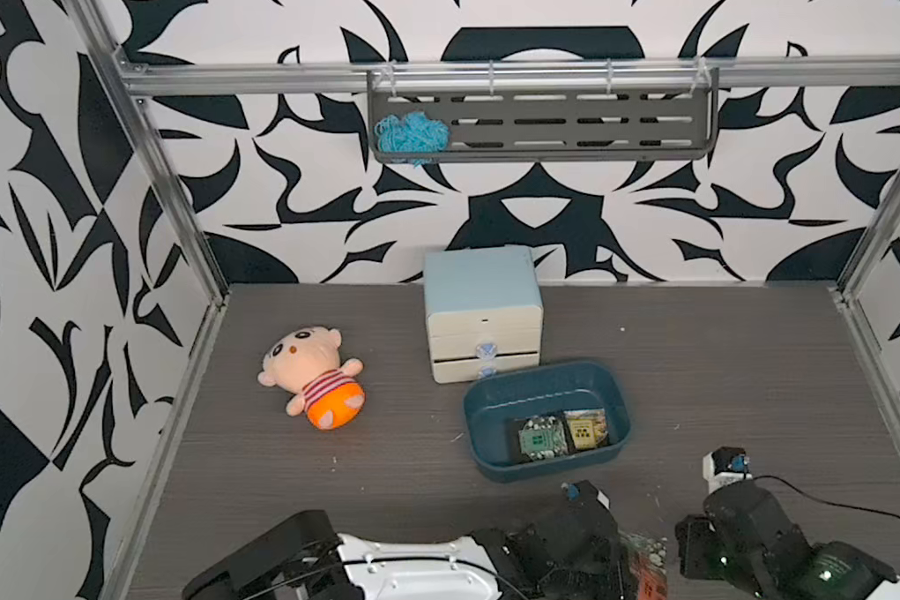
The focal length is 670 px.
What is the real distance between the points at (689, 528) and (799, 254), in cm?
69.3
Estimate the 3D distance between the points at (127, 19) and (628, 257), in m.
0.848
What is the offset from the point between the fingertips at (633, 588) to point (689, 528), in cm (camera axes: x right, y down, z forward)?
4.4, -9.9, -9.2
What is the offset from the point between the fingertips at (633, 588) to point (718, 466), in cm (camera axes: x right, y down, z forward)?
8.3, -16.4, -7.1
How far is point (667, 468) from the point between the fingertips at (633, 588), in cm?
22.3
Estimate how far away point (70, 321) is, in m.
0.864
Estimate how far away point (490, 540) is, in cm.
64.6
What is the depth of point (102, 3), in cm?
88.0
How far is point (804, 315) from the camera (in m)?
1.225
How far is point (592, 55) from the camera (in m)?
0.945
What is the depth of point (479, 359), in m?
1.039
